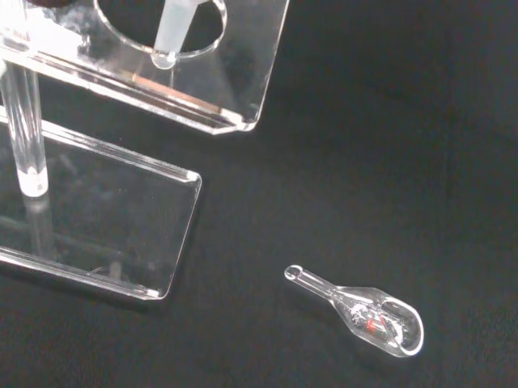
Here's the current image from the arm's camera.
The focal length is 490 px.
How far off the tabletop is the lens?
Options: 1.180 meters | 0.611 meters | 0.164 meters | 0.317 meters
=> 0.317 meters
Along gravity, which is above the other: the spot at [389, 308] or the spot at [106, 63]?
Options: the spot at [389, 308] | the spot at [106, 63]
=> the spot at [106, 63]
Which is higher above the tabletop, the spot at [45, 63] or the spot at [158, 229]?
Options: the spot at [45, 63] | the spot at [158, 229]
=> the spot at [45, 63]
